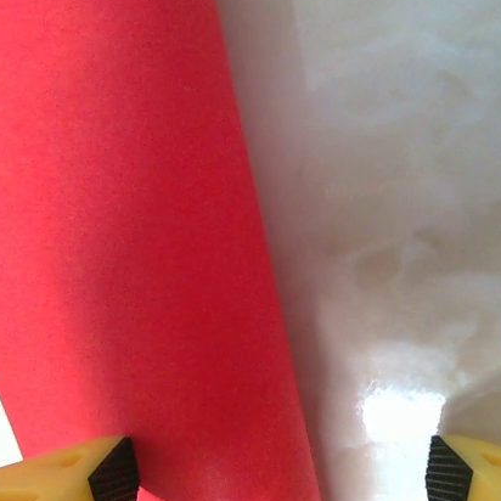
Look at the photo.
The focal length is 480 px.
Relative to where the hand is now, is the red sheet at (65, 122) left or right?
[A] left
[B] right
[A]
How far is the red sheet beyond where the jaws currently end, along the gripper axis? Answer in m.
0.024 m
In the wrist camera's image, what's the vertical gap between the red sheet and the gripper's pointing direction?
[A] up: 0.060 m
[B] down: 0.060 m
[A]
